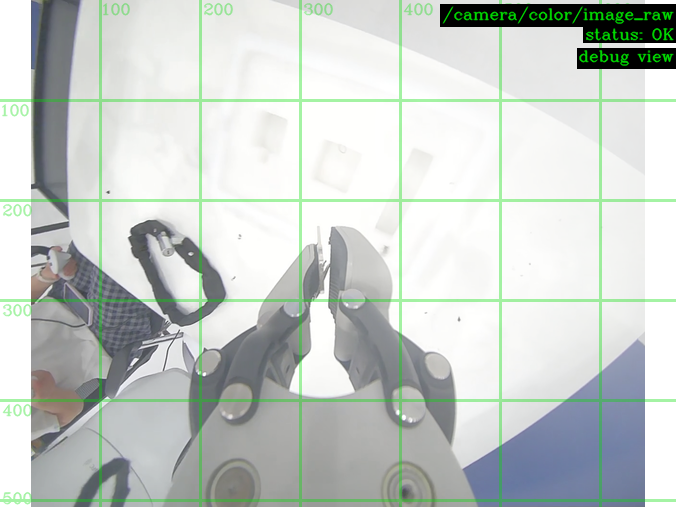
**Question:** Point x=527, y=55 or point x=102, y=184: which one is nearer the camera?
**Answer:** point x=527, y=55

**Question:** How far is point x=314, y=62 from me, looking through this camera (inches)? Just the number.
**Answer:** 9

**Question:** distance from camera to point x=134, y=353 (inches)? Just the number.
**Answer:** 29

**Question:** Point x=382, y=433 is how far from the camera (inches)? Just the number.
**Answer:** 2

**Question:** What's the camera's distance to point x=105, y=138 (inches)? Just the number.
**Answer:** 16

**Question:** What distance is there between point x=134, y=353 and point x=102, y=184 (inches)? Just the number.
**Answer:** 24

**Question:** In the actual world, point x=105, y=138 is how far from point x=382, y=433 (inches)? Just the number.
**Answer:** 24

